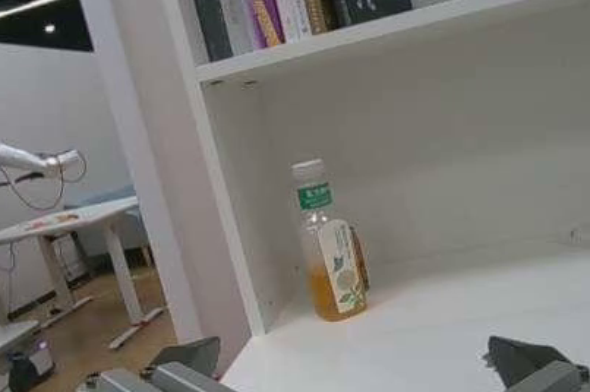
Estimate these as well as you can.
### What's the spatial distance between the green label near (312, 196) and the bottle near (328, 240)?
I'd say 5.6 cm.

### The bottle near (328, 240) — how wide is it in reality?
About 6.3 cm, judging by the image.

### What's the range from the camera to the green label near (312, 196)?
69.7 cm, roughly.

